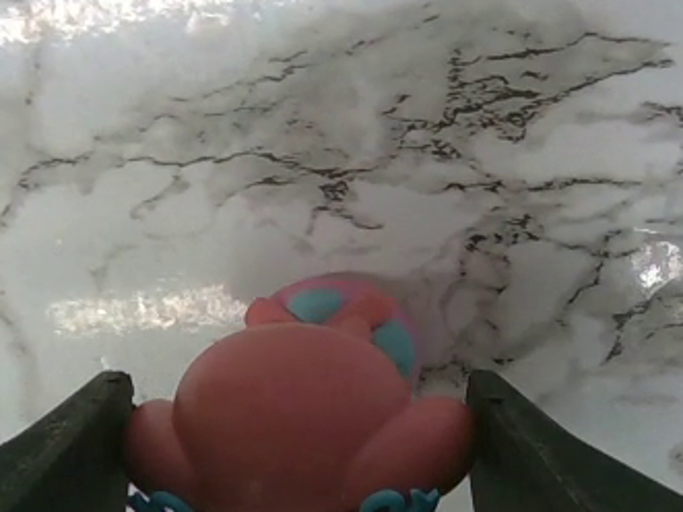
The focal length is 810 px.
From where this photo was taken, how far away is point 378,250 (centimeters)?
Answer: Roughly 16.8 cm.
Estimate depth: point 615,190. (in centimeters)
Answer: It's 15.4 cm away.
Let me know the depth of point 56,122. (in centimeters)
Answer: Approximately 17.6 cm.
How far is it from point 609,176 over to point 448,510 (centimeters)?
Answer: approx 8.2 cm
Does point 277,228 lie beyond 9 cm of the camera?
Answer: Yes
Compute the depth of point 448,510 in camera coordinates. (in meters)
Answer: That's 0.181 m.
